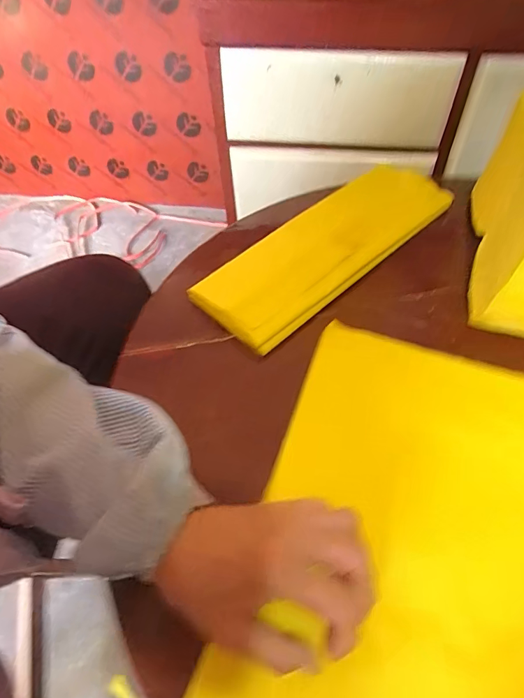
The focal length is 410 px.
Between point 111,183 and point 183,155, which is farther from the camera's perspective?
point 111,183

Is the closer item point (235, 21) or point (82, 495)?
point (82, 495)

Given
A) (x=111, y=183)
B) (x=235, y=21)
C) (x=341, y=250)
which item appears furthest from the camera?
(x=111, y=183)

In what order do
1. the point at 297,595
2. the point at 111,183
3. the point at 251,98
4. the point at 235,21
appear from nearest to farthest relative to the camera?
the point at 297,595, the point at 235,21, the point at 251,98, the point at 111,183

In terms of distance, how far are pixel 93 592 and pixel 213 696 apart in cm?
60.7

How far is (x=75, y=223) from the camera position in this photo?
1.41m

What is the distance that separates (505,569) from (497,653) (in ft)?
0.17

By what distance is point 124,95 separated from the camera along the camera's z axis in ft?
3.91

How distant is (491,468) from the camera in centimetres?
32.7

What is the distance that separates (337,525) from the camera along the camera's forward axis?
26.7cm

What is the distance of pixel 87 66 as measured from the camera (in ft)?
3.70

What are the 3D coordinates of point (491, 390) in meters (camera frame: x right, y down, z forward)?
(0.202, 0.037, 0.360)

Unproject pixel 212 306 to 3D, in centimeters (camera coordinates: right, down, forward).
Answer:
(-5.3, -4.5, 43.7)

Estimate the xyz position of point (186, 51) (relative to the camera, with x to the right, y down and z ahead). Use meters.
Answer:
(-0.193, -0.765, 1.051)

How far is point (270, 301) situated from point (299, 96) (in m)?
0.41

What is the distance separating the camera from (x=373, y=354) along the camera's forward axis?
15.21 inches

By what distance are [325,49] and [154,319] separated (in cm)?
43.9

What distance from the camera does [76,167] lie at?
4.510 feet

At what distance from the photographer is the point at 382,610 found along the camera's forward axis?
0.28 metres

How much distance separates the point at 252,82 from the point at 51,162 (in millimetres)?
1036

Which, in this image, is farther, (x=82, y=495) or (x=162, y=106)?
(x=162, y=106)

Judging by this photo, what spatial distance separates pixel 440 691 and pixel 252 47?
723mm

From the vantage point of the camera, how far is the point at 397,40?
0.53m
